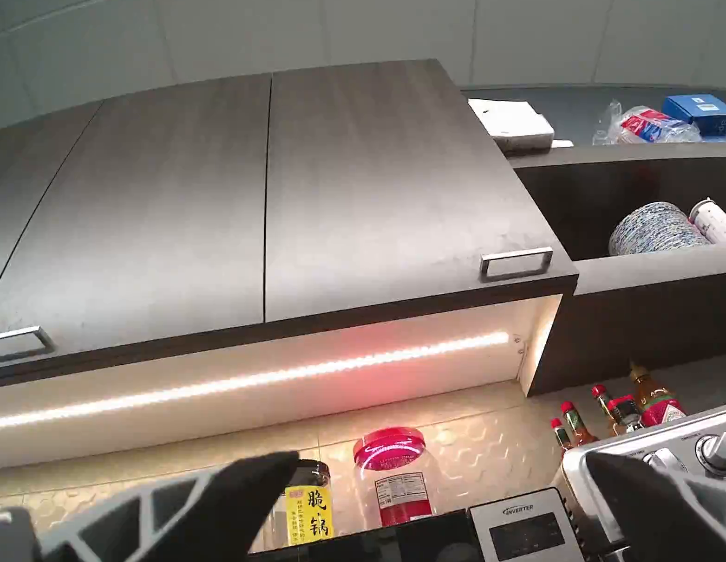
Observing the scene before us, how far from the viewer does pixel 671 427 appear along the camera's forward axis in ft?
1.390

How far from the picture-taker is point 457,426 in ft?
2.747

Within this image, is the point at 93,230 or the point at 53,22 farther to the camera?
the point at 53,22

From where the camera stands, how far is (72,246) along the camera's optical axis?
2.529 feet

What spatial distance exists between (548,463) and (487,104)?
2.796 feet

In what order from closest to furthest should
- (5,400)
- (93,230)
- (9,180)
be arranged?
(5,400) → (93,230) → (9,180)

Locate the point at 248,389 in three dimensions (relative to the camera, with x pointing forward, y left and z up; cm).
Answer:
(77.0, 19.6, -17.9)

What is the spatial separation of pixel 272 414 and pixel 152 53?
149.5 cm

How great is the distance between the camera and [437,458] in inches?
31.35

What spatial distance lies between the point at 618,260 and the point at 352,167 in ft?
1.674

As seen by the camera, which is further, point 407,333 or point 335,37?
point 335,37

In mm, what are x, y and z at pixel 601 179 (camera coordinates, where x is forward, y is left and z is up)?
(978, -539, 244)

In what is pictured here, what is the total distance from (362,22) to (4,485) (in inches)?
69.22

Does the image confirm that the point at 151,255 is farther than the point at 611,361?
No

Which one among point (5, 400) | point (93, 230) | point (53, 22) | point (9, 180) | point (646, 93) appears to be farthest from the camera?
point (646, 93)

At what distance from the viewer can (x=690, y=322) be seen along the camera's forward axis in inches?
29.95

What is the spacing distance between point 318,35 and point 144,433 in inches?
59.00

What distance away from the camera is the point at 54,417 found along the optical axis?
29.33 inches

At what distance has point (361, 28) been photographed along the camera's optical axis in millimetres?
1713

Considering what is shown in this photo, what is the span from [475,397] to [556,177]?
519 mm

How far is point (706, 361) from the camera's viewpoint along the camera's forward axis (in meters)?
0.858

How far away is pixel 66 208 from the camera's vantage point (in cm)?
85.6

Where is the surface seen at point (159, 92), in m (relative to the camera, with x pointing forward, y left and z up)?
(1.219, 0.533, 0.494)
